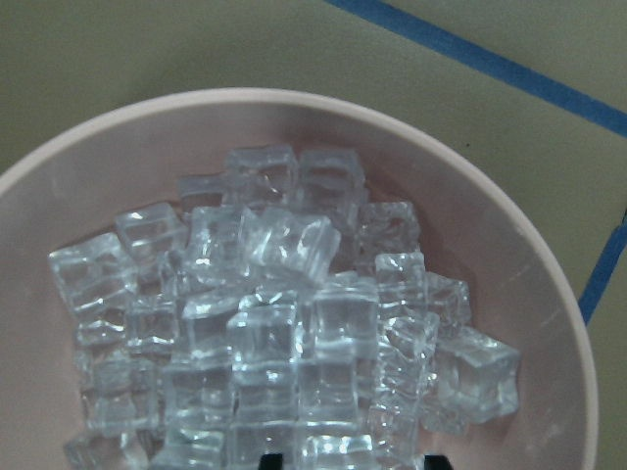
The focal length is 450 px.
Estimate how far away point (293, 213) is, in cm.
15.6
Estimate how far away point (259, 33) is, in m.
0.206
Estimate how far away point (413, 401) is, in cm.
17.5
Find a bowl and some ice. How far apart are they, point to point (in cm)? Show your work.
Bowl: pixel (120, 161), depth ≈ 13.8 cm
Ice: pixel (92, 450), depth ≈ 17.8 cm
Gap across the image ≈ 11.2 cm
Depth gap = 17.8 - 13.8 = 4.0 cm
Straight-line distance = √(gap across the image² + depth gap²) = √(11.2² + 4.0²) = 11.9 cm
